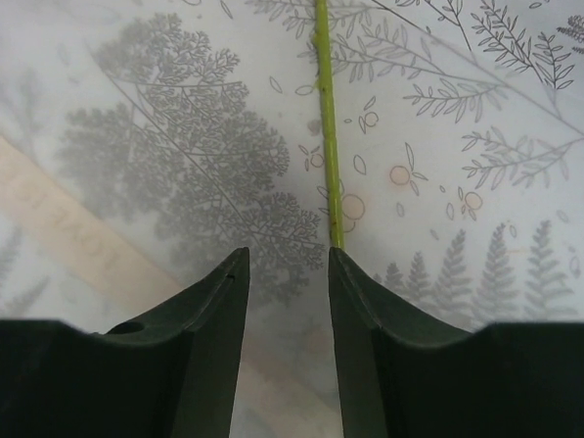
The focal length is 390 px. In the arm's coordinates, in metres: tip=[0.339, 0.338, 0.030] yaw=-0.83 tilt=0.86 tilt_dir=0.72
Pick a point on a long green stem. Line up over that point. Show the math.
Long green stem: at (321, 40)
Going straight down, the gripper lands at: (288, 252)
Error right in the image ≈ 0.014 m
Error up in the image ≈ 0.088 m
Image right, in the arm's axes = (cos(yaw), sin(yaw)) = (cos(-0.83), sin(-0.83)) = (0.675, -0.738)
Image up, in the arm's axes = (-sin(yaw), cos(yaw)) = (0.738, 0.675)
Move = error right * image right + error up * image up = 0.014 * (0.675, -0.738) + 0.088 * (0.738, 0.675) = (0.074, 0.049) m
Target = tip + move = (0.339, 0.338) + (0.074, 0.049) = (0.413, 0.387) m
Length of the move = sqrt(0.074^2 + 0.049^2) = 0.089 m
Lined up before the move (within 0.02 m)? 0.089 >= 0.02, so no
